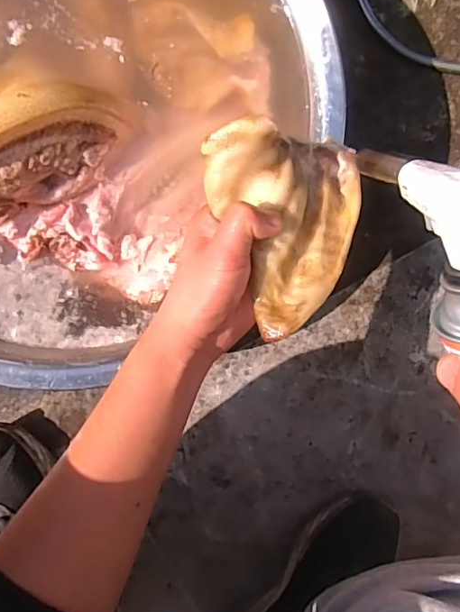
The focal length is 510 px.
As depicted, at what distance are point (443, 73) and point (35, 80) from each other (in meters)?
0.479

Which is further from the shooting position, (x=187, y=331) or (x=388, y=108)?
(x=388, y=108)

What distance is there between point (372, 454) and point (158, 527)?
0.881 ft

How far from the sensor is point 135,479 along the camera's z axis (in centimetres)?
33.1

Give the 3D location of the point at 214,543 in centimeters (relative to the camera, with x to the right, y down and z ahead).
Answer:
(-1.7, 28.1, 62.5)

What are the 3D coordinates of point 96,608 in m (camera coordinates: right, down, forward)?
(-0.077, 0.177, 0.316)

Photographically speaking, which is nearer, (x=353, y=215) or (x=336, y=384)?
(x=353, y=215)

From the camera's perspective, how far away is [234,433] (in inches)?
23.90

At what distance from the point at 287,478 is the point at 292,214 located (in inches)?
15.37

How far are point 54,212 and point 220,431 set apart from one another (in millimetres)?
306

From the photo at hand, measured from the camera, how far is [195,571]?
62.6cm

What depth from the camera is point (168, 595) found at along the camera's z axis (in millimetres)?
625

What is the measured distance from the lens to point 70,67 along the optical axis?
1.570 ft

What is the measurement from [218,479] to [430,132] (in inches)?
19.87

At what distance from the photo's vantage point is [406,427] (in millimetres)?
614

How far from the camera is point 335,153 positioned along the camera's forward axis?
374 mm

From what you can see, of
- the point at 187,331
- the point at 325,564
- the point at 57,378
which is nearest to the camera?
the point at 187,331

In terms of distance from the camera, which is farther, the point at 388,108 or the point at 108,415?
the point at 388,108

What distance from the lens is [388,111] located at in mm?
616

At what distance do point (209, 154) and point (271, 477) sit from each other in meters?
0.425

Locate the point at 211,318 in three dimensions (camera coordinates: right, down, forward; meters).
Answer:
(-0.011, 0.008, 0.330)

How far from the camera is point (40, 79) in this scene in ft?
1.559

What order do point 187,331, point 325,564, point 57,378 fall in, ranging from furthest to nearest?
point 325,564 > point 57,378 > point 187,331
